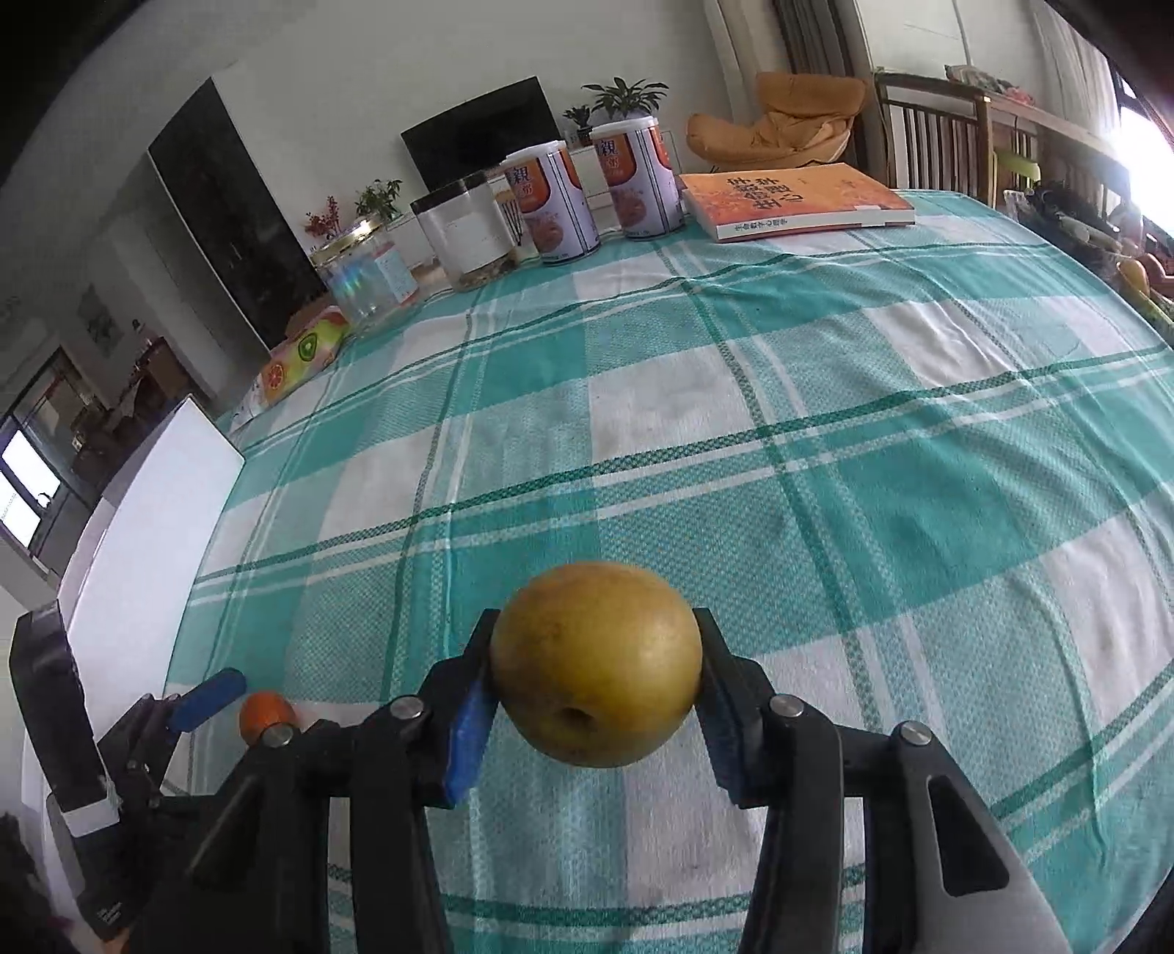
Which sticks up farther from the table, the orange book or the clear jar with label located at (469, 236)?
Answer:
the clear jar with label
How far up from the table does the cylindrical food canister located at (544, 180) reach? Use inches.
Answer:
~4.3 inches
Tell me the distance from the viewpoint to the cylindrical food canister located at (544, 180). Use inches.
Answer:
~12.8 inches
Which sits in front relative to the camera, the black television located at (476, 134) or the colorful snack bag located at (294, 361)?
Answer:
the colorful snack bag
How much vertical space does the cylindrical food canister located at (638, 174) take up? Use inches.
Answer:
~4.3 inches
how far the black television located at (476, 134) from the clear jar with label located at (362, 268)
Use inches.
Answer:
~96.8 inches
